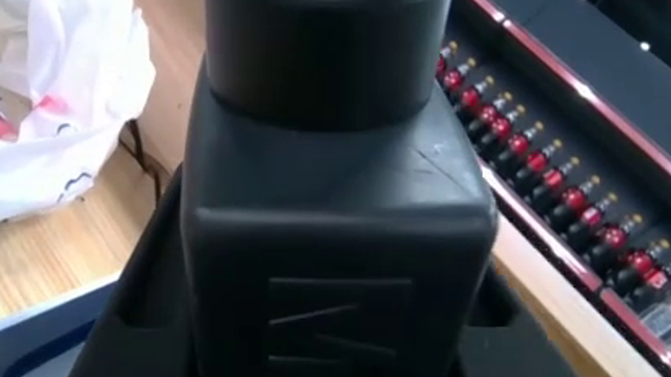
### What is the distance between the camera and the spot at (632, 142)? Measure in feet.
5.7 feet

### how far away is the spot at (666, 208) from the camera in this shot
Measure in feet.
5.9 feet

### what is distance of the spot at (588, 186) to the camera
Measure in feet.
6.0 feet

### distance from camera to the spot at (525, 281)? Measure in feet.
1.0 feet

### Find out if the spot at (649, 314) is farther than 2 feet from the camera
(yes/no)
Yes

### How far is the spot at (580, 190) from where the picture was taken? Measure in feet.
5.9 feet

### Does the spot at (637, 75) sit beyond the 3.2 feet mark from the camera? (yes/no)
Yes

